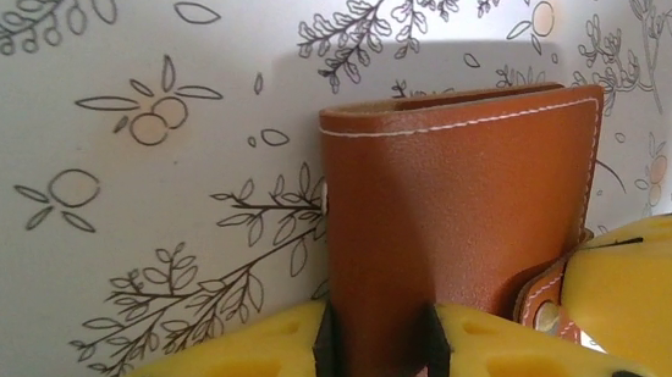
Is the leather @ (455,199) on the gripper's line, within 13 mm?
Answer:
No
how far ahead of the gripper tips is the leather @ (455,199) along its axis
I need it in millimeters.
Answer:
Approximately 7 mm.
